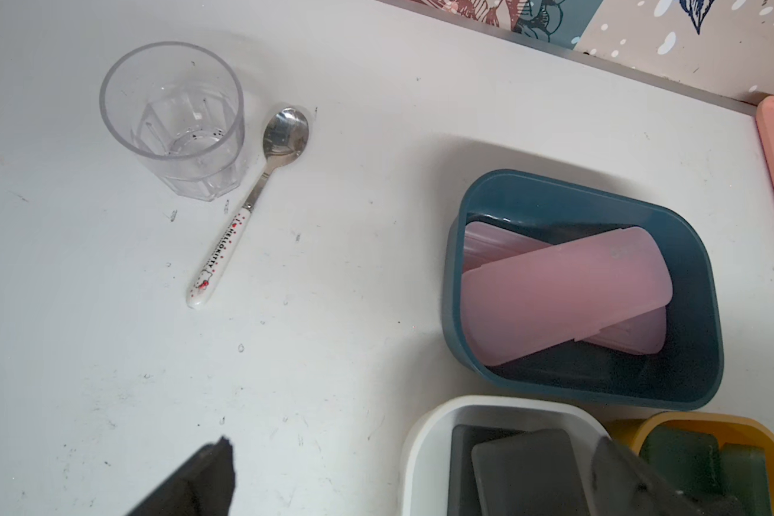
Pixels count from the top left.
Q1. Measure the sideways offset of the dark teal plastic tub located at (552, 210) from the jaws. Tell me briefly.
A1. Probably 5.2 inches to the right.

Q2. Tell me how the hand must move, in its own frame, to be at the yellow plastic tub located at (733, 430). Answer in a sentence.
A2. It's 10.6 inches to the right, 7.9 inches down and 6.5 inches forward.

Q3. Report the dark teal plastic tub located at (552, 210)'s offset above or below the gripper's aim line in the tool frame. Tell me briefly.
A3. The gripper should go 2.6 inches down.

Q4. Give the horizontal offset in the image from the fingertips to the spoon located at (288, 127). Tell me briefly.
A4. Probably 4.3 inches to the left.

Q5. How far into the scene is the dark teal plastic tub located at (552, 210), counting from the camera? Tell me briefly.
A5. Its depth is about 15.0 inches.

